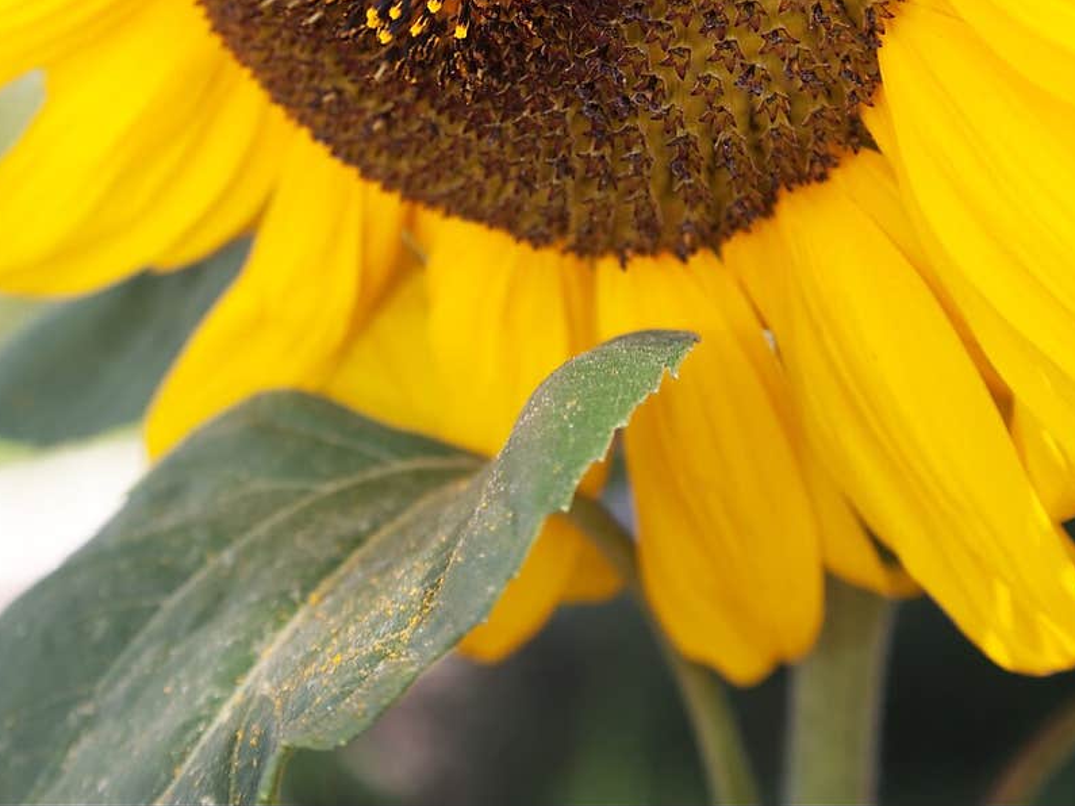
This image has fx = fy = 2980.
the green stem near <683, 674> distance from the yellow petal near <917, 444> (cm) = 7.5
the green stem near <683, 674> z-depth (cm) = 43.0
the yellow petal near <917, 444> observed depth (cm) = 37.4
deeper of the surface at <615, 521> and the surface at <584, 636> = surface at <584, 636>
farther from camera (the surface at <414, 83> vs the surface at <149, 212>) = surface at <149, 212>
